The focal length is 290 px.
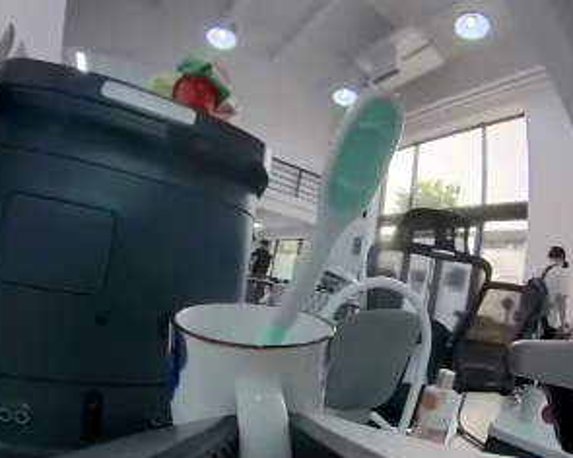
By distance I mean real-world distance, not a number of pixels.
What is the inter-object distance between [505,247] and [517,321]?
405.3 centimetres

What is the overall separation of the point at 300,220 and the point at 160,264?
6.29 metres

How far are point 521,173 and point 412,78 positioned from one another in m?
2.67

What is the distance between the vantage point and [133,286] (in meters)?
0.38

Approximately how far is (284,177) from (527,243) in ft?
15.72

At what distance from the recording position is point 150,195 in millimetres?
410

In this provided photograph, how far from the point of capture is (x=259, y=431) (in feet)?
0.28

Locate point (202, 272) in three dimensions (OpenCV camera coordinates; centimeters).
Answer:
(-13.4, 6.9, 45.5)

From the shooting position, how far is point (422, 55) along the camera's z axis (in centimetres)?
470.7

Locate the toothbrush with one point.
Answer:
(348, 181)

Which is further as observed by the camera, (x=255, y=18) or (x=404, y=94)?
(x=404, y=94)

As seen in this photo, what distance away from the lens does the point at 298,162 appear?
21.608ft

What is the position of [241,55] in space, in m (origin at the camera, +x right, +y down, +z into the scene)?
(-0.841, -3.502, 5.472)

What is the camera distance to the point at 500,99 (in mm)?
4504

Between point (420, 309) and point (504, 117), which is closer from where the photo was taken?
point (420, 309)

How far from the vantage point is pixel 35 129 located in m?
0.32

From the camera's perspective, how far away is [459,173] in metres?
5.41

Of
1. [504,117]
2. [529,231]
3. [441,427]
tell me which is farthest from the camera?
[504,117]
